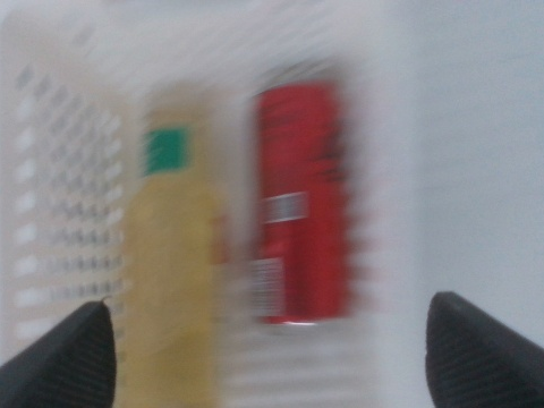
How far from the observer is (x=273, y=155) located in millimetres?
309

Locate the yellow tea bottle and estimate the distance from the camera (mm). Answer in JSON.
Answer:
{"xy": [168, 249], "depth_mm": 311}

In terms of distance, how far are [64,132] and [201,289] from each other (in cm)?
12.5

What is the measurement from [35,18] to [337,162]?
0.607 ft

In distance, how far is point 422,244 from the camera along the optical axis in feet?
1.152

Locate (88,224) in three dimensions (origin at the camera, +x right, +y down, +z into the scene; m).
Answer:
(-0.116, 0.013, 0.322)

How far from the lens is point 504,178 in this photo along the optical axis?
1.147ft

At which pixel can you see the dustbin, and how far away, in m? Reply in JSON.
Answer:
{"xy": [60, 215], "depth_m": 0.289}

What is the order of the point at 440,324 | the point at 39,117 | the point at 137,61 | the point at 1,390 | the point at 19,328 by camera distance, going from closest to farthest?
the point at 1,390 → the point at 440,324 → the point at 19,328 → the point at 39,117 → the point at 137,61

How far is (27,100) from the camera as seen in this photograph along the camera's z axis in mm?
267

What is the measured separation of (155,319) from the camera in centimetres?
30.9

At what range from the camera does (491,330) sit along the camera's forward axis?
97 mm

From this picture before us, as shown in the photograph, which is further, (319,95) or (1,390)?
(319,95)

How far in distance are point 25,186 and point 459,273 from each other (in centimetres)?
27.1

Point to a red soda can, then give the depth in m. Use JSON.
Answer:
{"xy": [300, 204], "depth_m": 0.301}

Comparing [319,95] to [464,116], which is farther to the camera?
[464,116]

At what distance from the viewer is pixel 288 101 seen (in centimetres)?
31.1

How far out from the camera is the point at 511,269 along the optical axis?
34.4 centimetres

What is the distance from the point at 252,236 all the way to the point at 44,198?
0.135m

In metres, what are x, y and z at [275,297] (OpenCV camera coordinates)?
(0.002, 0.054, 0.298)
